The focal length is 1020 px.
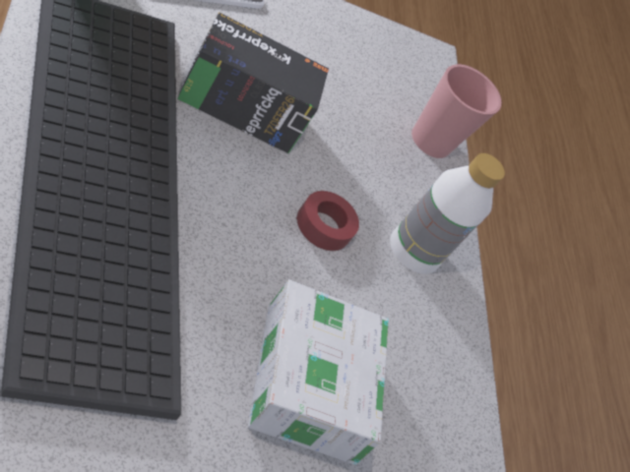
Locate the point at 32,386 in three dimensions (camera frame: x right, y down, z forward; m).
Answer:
(-0.197, 0.106, 0.715)

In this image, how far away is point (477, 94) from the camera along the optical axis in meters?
1.090

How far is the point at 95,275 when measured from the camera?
2.593ft

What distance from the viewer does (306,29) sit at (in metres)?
1.134

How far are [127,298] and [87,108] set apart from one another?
0.647ft

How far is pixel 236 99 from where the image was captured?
0.960 m

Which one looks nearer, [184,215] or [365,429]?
[365,429]

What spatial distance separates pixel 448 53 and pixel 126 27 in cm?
42.9

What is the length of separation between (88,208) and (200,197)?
0.119 meters

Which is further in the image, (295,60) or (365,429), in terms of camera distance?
(295,60)

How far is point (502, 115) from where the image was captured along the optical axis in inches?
96.46

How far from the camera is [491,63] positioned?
101.06 inches

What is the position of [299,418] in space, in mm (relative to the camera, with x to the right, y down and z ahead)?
(-12, 138, 774)

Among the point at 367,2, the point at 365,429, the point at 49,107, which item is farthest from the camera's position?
the point at 367,2

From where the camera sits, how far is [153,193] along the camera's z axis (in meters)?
0.867

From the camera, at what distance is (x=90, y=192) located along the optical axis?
83.6 cm

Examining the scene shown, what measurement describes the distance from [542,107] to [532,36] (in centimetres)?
28.2
